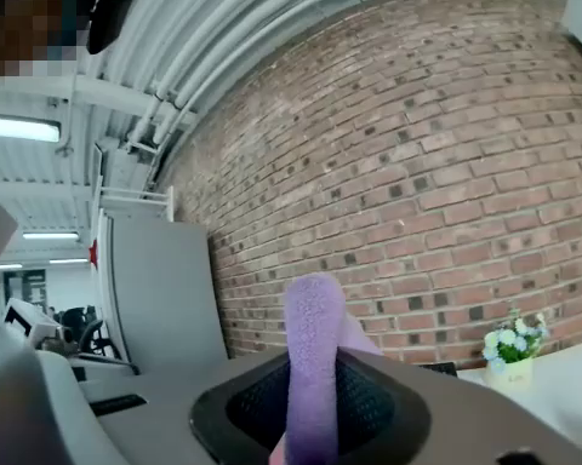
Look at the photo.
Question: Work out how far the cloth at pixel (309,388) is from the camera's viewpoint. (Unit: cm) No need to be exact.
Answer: 7 centimeters

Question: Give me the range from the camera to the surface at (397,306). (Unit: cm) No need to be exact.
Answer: 48 centimeters

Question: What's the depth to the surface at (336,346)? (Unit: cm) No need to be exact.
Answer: 8 centimeters

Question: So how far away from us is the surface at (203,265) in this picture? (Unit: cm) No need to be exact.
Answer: 96 centimeters

